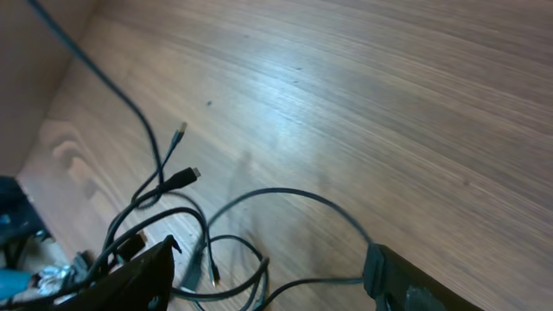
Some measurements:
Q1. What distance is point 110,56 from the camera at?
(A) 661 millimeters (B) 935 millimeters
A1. (A) 661 millimeters

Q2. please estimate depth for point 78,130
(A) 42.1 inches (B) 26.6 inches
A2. (B) 26.6 inches

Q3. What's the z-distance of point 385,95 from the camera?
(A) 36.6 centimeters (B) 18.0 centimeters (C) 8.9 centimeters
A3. (A) 36.6 centimeters

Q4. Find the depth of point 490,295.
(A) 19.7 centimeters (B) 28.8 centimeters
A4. (B) 28.8 centimeters

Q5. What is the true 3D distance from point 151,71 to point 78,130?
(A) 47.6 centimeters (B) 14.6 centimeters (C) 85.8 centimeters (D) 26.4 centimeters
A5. (D) 26.4 centimeters

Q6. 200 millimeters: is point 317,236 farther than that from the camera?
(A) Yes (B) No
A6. (A) Yes

